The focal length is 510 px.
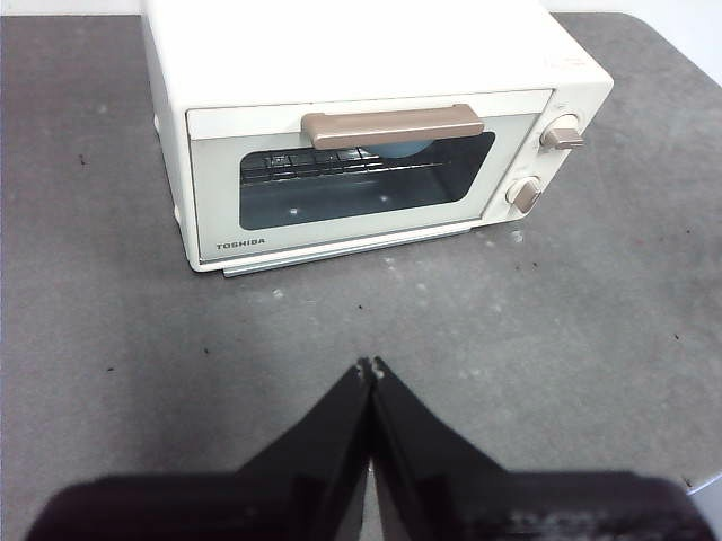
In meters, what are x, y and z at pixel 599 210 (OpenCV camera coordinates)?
(0.294, -0.078, 0.657)

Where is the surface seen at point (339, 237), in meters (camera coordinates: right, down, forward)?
(-0.029, -0.032, 0.485)

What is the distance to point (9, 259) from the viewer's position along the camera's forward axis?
448 millimetres

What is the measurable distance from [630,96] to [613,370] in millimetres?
544

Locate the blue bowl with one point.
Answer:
(397, 150)

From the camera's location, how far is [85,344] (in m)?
0.42

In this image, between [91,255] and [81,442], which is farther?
[91,255]

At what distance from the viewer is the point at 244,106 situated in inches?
12.87

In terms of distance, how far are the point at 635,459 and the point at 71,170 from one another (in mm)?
603

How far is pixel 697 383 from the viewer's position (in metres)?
0.52

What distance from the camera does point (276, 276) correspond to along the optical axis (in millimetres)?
494

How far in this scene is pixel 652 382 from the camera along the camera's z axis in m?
0.51

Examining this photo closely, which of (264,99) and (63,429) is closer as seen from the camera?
(264,99)

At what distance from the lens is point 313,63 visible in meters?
0.36

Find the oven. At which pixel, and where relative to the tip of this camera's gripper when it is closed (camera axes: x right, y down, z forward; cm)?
(361, 135), offset (-0.6, -12.1, 22.3)

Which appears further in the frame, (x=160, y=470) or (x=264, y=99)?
(x=160, y=470)

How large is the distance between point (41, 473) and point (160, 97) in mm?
285

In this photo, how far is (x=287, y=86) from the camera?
13.30 inches
